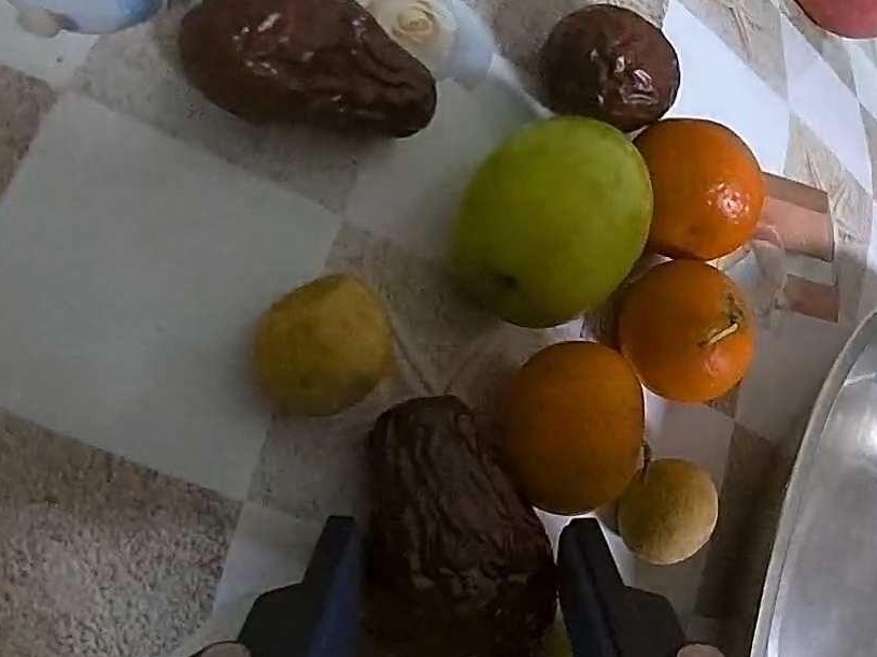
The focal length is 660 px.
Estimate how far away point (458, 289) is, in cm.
14.9
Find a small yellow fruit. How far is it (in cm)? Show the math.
Pixel: (325, 339)
Edge pixels: (258, 383), (385, 312)
Apparent size = √((385 − 258)² + (383 − 312)²) = 145 px
Physical size ≈ 2.6 cm
Depth = focal length × physical size ÷ apparent size = 660 × 2.6 ÷ 145 = 11.8 cm
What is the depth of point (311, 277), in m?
0.133
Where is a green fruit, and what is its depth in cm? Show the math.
Pixel: (552, 223)
Edge pixels: (489, 156), (618, 285)
Apparent size = √((618 − 489)² + (285 − 156)²) = 182 px
Physical size ≈ 3.7 cm
Depth = focal length × physical size ÷ apparent size = 660 × 3.7 ÷ 182 = 13.4 cm
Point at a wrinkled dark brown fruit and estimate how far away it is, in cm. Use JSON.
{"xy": [278, 48], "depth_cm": 10.5}
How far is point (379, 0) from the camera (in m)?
0.145
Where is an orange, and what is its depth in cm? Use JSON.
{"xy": [708, 184], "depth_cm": 15.0}
